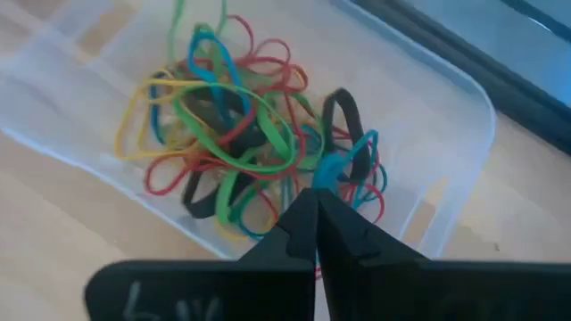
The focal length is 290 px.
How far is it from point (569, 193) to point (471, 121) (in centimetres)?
9.3

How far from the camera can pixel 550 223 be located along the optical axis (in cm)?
21.7

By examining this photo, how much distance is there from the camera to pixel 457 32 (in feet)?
0.79

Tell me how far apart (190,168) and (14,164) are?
12.0cm

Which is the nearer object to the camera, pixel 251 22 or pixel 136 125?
pixel 136 125

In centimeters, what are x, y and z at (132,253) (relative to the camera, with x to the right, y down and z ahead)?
(-9.5, 5.8, 18.2)

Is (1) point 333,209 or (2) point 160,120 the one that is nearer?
(1) point 333,209

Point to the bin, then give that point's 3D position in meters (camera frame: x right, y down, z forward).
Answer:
[464,116], at (0.143, -0.036, 0.228)

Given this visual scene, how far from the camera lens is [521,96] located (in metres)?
0.23

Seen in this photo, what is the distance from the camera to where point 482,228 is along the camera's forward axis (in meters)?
0.21

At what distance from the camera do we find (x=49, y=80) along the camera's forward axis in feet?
0.65

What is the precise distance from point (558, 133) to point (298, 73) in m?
0.21

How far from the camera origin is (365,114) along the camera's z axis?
21.9 centimetres

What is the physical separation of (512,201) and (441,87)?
4.01 inches

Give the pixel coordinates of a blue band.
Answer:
(330, 169)

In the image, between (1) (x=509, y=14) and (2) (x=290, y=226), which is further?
(1) (x=509, y=14)

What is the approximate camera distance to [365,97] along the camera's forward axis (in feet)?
0.73

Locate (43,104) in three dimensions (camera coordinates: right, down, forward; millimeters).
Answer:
(-163, -38, 195)

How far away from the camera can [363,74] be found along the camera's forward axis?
226mm
